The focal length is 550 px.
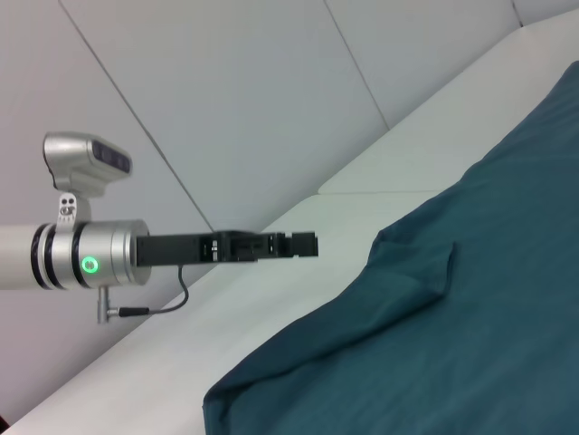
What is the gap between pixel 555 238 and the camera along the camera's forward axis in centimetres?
44.7

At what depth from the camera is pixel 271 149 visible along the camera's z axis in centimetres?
94.1

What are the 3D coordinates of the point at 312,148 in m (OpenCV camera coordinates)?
(0.032, -0.128, 0.977)

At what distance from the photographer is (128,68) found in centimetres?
81.9

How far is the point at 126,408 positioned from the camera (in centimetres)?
62.0

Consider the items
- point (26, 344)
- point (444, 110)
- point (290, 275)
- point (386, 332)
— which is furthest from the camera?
point (444, 110)

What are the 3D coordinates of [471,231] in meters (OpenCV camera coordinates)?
(0.169, 0.011, 0.526)

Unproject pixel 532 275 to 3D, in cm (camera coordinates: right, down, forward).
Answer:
(18.1, 4.2, 42.1)

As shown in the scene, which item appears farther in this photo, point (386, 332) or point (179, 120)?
point (179, 120)

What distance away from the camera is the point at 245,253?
0.478 meters

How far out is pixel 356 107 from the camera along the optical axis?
101.1 centimetres

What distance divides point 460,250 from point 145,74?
0.554m

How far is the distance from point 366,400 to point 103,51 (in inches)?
25.15

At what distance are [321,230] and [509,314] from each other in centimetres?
39.1

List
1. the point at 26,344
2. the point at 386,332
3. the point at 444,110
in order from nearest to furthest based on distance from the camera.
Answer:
1. the point at 386,332
2. the point at 26,344
3. the point at 444,110

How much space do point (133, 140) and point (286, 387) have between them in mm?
515

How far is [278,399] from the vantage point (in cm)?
45.0

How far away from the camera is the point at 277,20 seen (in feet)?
3.021

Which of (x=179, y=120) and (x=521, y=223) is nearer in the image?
(x=521, y=223)

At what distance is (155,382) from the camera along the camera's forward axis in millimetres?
637

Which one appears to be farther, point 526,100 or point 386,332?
point 526,100

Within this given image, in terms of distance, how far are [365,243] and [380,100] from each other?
0.466 meters

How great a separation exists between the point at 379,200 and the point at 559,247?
32.7 centimetres
